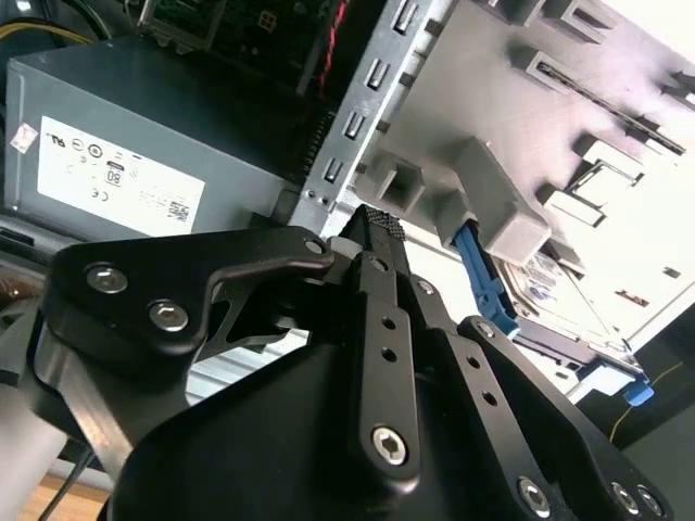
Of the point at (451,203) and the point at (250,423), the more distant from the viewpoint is the point at (451,203).
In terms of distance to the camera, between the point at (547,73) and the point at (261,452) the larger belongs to the point at (547,73).
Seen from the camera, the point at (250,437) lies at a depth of six centimetres.
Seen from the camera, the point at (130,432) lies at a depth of six centimetres.
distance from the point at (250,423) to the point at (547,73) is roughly thirty-two centimetres
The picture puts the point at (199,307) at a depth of eight centimetres.
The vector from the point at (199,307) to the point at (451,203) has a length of thirty-two centimetres.
